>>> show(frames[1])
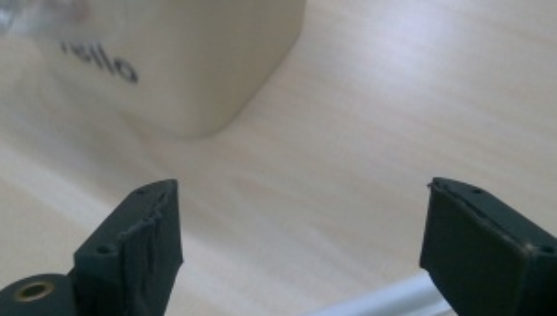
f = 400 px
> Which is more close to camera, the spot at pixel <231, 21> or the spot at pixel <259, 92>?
The spot at pixel <231, 21>.
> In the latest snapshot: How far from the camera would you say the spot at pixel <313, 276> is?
Approx. 19.8 centimeters.
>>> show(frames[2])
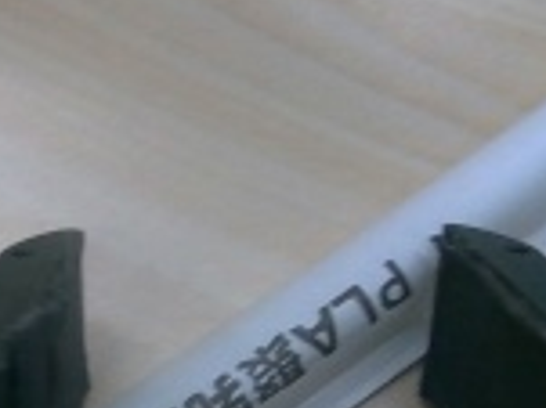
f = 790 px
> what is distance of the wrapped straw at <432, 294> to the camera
Approx. 10.0 centimeters.
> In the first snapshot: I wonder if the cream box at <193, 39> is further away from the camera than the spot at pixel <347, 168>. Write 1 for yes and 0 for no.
0
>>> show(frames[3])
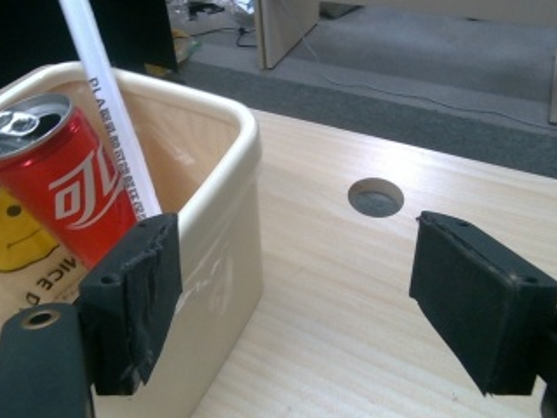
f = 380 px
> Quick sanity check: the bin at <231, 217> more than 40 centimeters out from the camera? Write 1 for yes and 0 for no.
0
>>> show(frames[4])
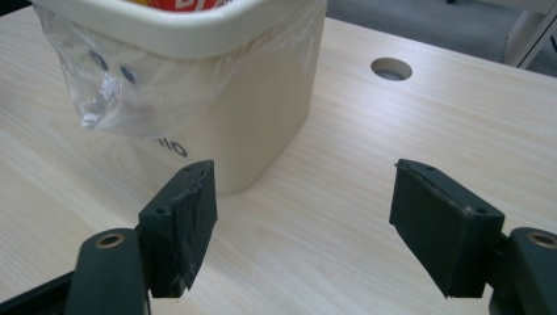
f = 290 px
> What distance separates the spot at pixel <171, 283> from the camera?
Approx. 6.9 centimeters.
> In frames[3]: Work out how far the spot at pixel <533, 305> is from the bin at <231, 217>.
Approx. 13.4 centimeters.
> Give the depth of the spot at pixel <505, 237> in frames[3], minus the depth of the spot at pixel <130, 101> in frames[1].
8.0 centimeters.
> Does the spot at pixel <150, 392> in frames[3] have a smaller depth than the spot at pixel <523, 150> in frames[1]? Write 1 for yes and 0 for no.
1
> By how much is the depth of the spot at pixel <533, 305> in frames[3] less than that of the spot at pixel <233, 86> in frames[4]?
8.8 centimeters.
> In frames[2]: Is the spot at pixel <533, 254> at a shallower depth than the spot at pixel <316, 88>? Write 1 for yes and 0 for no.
1
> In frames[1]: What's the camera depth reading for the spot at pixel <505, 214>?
Approx. 8.0 centimeters.
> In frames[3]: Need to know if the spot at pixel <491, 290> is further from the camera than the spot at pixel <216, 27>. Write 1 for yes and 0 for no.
0
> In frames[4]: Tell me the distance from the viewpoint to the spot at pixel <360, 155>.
Approx. 26.1 centimeters.
